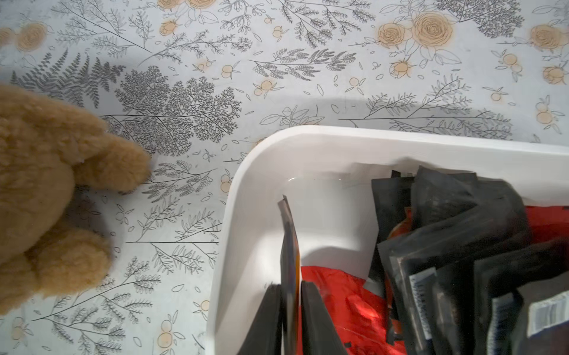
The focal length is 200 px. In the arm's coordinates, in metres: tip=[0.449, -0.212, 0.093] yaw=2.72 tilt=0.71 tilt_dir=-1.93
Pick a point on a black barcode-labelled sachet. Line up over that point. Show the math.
Black barcode-labelled sachet: pixel (418, 279)
Where the gripper would land: (288, 291)
Error right in the picture ≈ 0.069 m
Error up in the picture ≈ 0.002 m
Picture right, in the arm's axes = (cos(yaw), sin(yaw)) = (cos(2.72), sin(2.72)) = (-0.912, 0.409)
Picture up, in the arm's axes = (-sin(yaw), cos(yaw)) = (-0.409, -0.912)
Move = error right × picture right + error up × picture up = 0.069 × (-0.912, 0.409) + 0.002 × (-0.409, -0.912) = (-0.064, 0.026) m
Target = tip + move = (0.449, -0.212) + (-0.064, 0.026) = (0.385, -0.186) m
Length of the move = √((-0.064)² + 0.026²) = 0.069 m
Already lined up (within 0.02 m)? 0.069 ≥ 0.02, so no
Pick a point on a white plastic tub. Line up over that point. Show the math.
White plastic tub: pixel (319, 164)
Where the gripper would land: (288, 291)
Error right in the picture ≈ 0.022 m
Error up in the picture ≈ 0.075 m
Picture right, in the arm's axes = (cos(yaw), sin(yaw)) = (cos(2.72), sin(2.72)) = (-0.912, 0.409)
Picture up, in the arm's axes = (-sin(yaw), cos(yaw)) = (-0.409, -0.912)
Move = error right × picture right + error up × picture up = 0.022 × (-0.912, 0.409) + 0.075 × (-0.409, -0.912) = (-0.051, -0.059) m
Target = tip + move = (0.449, -0.212) + (-0.051, -0.059) = (0.398, -0.271) m
Length of the move = √((-0.051)² + (-0.059)²) = 0.078 m
Already lined up (within 0.02 m)? 0.078 ≥ 0.02, so no
